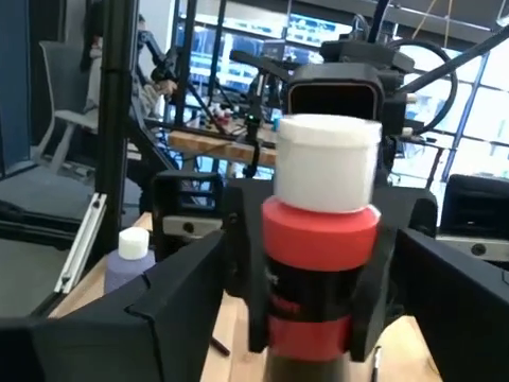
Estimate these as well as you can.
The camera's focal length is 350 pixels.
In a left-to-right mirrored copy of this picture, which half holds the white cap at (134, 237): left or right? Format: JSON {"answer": "right"}
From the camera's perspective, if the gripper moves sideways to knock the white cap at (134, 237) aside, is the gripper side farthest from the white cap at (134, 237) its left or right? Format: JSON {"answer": "right"}
